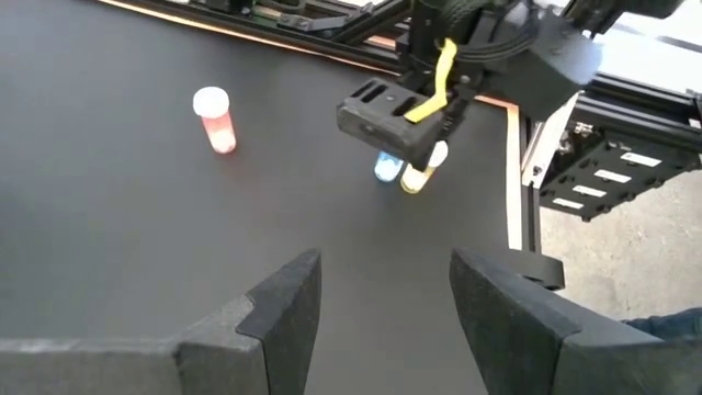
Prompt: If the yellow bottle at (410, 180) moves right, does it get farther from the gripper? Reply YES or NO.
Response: YES

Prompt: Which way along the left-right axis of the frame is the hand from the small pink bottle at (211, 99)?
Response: right

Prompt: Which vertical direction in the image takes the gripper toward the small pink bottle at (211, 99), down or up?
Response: up

